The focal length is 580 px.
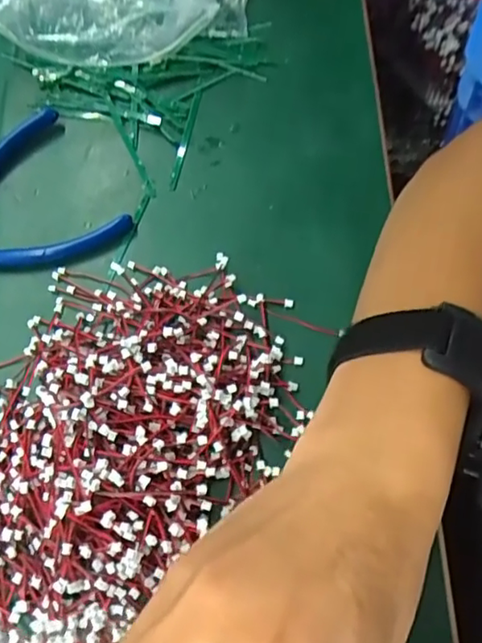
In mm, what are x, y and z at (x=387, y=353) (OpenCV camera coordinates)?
(58, 13, 236)

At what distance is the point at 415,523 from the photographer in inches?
7.69

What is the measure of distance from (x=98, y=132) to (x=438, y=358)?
27.5 cm

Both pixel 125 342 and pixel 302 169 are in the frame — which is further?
pixel 302 169

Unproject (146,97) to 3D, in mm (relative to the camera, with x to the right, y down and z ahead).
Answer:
(-63, -149, 390)

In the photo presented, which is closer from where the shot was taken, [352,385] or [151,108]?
[352,385]

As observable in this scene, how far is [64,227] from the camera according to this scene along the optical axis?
36.4 cm

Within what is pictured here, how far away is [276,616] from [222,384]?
0.500 feet

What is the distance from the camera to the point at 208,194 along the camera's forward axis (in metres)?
0.37

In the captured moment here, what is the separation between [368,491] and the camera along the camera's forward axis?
19.6 cm

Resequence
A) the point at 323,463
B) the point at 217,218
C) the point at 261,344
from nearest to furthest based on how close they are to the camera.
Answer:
the point at 323,463, the point at 261,344, the point at 217,218

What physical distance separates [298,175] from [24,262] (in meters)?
0.18

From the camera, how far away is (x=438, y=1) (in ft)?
2.74

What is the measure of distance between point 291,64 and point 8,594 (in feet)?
1.20

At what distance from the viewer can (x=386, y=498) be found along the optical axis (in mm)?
196

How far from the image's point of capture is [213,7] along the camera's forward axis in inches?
14.81

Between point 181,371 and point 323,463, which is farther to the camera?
point 181,371

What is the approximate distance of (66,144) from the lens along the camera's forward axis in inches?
15.39

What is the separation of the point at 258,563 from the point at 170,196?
25.5cm

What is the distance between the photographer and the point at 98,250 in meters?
0.35

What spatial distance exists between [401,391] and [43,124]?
29.5 cm

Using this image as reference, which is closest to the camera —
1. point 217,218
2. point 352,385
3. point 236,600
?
point 236,600

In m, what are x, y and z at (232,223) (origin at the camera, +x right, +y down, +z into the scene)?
(-0.005, -0.060, 0.362)
